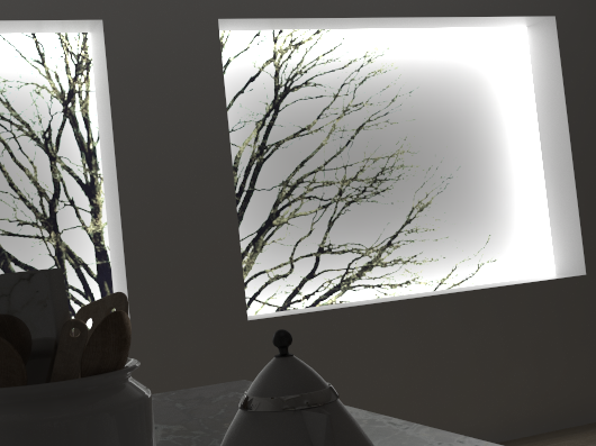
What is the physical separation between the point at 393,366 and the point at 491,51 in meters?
1.82

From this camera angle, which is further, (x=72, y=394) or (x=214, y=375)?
(x=214, y=375)

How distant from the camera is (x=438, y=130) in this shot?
16.5ft

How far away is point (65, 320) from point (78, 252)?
3.54 metres

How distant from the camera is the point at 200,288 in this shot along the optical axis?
403 centimetres

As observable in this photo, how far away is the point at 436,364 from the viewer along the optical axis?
4.47 meters

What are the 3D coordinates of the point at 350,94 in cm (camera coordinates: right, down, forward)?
(25, -62, 482)

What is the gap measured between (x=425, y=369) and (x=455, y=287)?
70 cm

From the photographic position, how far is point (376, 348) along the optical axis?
4349 millimetres

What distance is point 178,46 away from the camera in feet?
13.3

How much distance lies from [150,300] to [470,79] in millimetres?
2157

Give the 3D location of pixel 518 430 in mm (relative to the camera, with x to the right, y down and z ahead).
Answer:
(1004, 944, 4635)

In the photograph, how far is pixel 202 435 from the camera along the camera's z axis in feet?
5.22

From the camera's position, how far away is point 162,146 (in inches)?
157

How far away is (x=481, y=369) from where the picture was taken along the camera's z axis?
15.0 ft

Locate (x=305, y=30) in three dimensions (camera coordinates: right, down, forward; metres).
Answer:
(0.03, -0.92, 4.74)

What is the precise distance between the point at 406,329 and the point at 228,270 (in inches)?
34.3

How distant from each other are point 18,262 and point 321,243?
4.61ft

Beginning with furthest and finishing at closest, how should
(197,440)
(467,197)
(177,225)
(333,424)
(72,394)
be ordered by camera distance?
(467,197)
(177,225)
(197,440)
(72,394)
(333,424)

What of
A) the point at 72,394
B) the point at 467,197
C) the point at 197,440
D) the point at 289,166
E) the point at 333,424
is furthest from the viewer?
the point at 467,197

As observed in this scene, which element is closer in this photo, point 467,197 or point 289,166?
point 289,166

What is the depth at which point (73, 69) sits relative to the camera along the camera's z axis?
4262 millimetres

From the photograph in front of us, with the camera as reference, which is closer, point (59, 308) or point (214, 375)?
point (59, 308)
